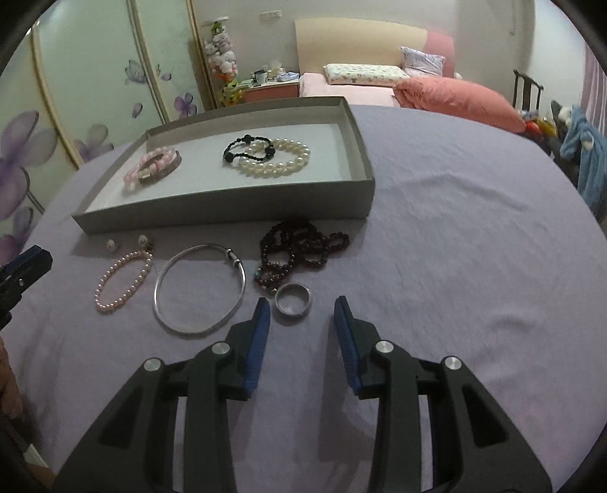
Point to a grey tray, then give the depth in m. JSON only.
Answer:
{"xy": [228, 212], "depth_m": 0.164}

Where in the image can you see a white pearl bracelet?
[277, 161]

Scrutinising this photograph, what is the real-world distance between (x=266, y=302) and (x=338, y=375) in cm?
5.3

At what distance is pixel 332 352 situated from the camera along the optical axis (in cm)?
11.2

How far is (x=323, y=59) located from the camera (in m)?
1.501

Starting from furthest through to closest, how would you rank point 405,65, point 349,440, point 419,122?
1. point 405,65
2. point 419,122
3. point 349,440

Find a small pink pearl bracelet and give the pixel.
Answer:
(121, 281)

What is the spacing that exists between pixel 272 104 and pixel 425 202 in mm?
236

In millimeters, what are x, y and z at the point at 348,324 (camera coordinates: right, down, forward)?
(19, 33, 94)

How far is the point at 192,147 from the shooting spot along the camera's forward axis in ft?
0.898

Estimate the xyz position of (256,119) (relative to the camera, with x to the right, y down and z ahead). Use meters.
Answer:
(-0.064, -0.177, 0.284)

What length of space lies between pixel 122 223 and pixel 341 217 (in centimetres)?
20.3

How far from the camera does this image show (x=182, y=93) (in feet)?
4.312

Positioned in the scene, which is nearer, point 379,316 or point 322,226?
point 379,316

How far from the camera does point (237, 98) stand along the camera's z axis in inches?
66.45

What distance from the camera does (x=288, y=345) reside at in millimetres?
117

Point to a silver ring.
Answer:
(293, 300)

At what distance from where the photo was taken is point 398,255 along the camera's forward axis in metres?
0.145

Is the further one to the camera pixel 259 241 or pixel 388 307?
pixel 259 241

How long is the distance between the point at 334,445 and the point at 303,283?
0.313 ft

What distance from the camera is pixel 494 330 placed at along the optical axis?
102 mm

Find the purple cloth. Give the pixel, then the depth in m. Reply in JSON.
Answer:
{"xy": [455, 247], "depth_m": 0.143}

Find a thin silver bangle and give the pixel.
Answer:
(199,290)
